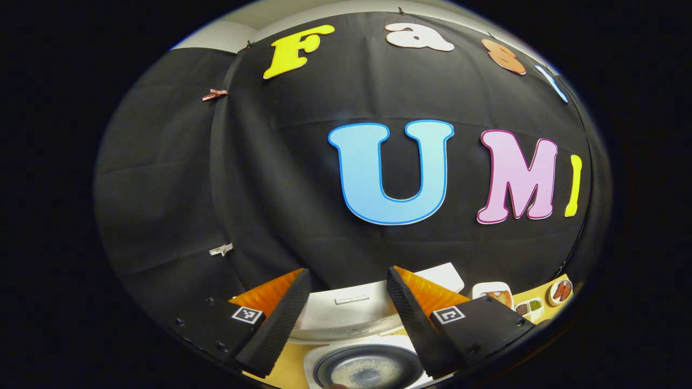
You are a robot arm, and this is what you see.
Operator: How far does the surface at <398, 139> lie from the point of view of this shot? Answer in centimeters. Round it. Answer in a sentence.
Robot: The estimated depth of the surface at <398, 139> from the camera is 41 cm.
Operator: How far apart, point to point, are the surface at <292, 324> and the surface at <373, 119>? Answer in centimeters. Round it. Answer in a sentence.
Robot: The segment joining the surface at <292, 324> and the surface at <373, 119> has a length of 48 cm.
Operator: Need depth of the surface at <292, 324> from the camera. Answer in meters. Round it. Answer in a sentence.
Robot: From the viewpoint of this photo, the surface at <292, 324> is 0.08 m away.
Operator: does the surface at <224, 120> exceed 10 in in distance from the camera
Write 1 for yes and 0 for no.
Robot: 1
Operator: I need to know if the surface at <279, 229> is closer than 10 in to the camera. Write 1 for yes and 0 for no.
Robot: 0
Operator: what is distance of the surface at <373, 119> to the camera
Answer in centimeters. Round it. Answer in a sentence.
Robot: From the viewpoint of this photo, the surface at <373, 119> is 41 cm away.
